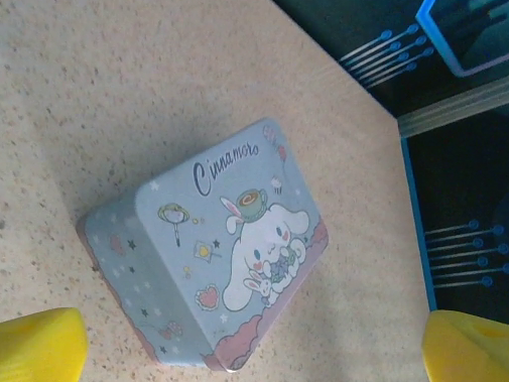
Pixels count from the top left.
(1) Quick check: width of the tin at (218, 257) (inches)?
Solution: ~5.0 inches
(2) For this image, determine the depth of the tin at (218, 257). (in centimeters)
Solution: ~25.2 centimeters
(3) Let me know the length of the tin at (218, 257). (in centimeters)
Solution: ~18.2 centimeters
